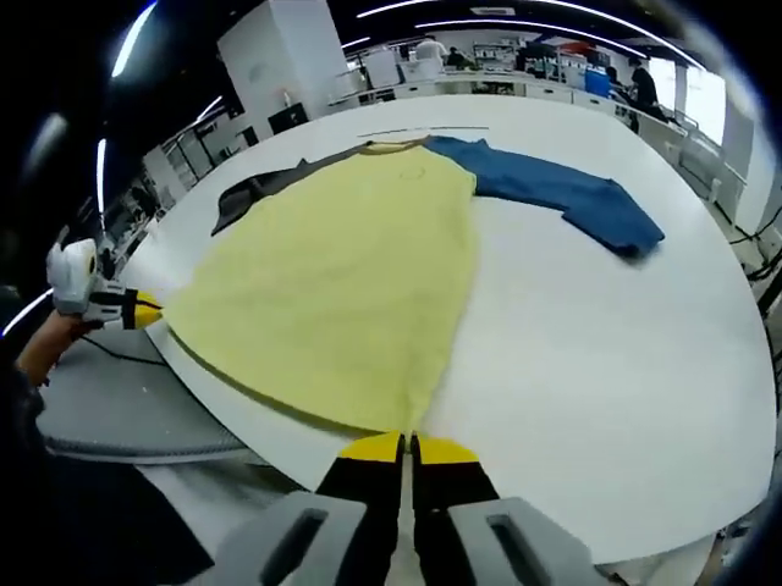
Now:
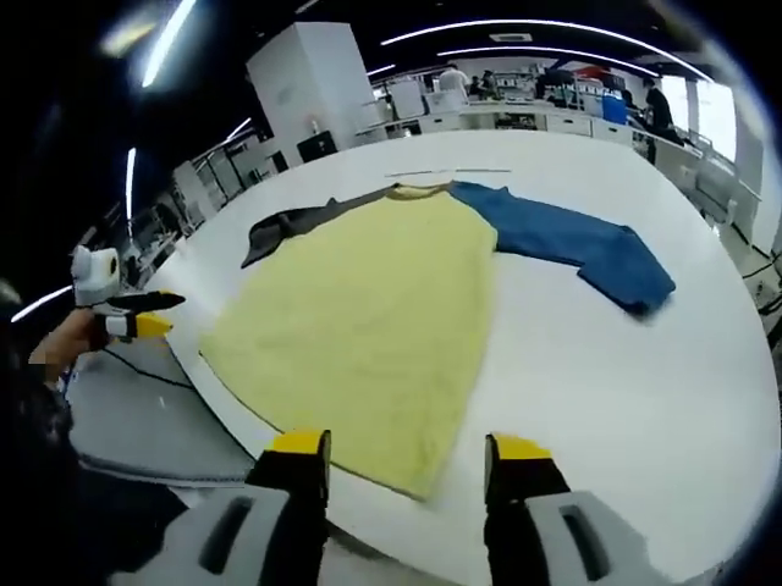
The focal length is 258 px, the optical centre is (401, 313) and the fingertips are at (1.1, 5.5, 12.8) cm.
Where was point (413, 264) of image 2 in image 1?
[388, 210]
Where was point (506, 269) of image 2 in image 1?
[487, 211]
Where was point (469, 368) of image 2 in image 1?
[453, 306]
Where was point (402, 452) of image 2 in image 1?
[381, 398]
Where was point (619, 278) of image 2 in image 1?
[607, 223]
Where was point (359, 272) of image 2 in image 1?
[331, 222]
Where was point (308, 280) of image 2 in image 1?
[278, 235]
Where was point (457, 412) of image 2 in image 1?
[442, 351]
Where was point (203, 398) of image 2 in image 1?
[175, 373]
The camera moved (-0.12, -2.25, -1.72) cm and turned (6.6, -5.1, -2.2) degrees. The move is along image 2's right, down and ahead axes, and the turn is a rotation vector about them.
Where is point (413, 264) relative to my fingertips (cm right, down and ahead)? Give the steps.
Same point in image 1: (388, 210)
Lens distortion: too large to triangulate
Estimated depth ≈ 27.1 cm
Right of the camera ≈ 1.2 cm
Down from the camera ≈ -5.3 cm
From the fingertips = (right, down, depth) − fingertips = (1.2, -5.3, 27.1) − (1.1, 5.5, 12.8) = (0.1, -10.8, 14.3) cm
Would the fingertips close on that exact spot? no
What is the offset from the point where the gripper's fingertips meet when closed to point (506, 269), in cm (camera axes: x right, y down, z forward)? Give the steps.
Same point in image 1: (487, 211)
Lens distortion: too large to triangulate
Estimated depth ≈ 23.4 cm
Right of the camera ≈ 10.1 cm
Down from the camera ≈ -4.3 cm
From the fingertips = (right, down, depth) − fingertips = (10.1, -4.3, 23.4) − (1.1, 5.5, 12.8) = (9.0, -9.8, 10.6) cm
Would the fingertips close on that exact spot? no
